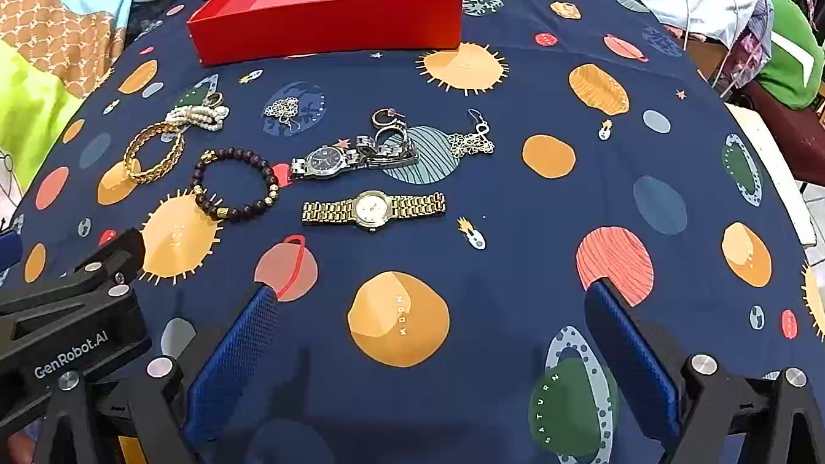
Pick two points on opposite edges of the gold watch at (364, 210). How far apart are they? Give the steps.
Physical size ≈ 7.8 cm
Opposite edges: (303, 210), (445, 210)
Size in pixels = 445 − 303 = 142 px
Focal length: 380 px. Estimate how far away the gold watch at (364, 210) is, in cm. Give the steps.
Depth = focal length × physical size / size in pixels = 380 × 7.8 / 142 = 20.9 cm
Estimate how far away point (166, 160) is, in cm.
22.3
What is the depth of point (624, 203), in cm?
20.7
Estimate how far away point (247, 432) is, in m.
0.129
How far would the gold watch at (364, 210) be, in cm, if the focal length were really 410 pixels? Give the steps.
Depth = focal length × physical size / size in pixels = 410 × 7.8 / 142 = 22.5 cm
